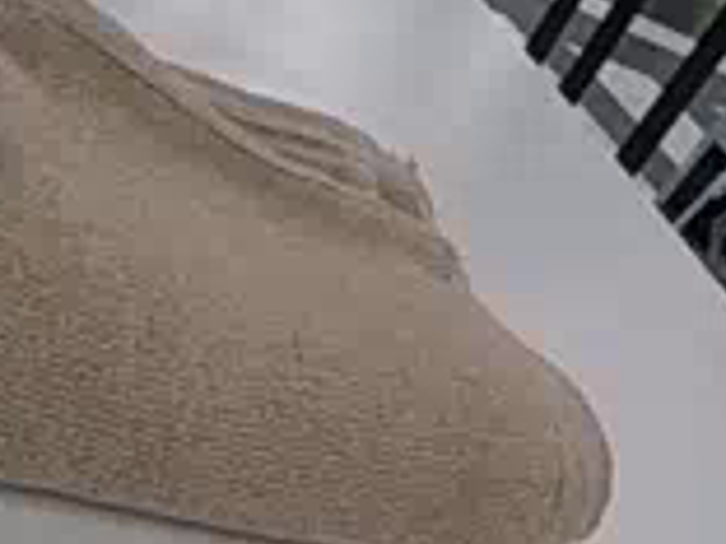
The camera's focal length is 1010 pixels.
What's the camera's distance to point (723, 383), in cm? No need to be exact.
46
Which of point (304, 95) and point (709, 253) is at the front, depth-wise?
point (304, 95)
What's the 3D distance point (723, 383) to point (490, 118), in cm? No need to be exact.
22
Estimate the distance from the camera to point (374, 397). (Unit: cm) No need to be exact.
26
Calculate the distance from point (304, 95) to point (542, 276). (Unit: cm) No need to be exact.
15
Out of point (542, 276) and point (490, 118), which one is the farther away?
point (490, 118)
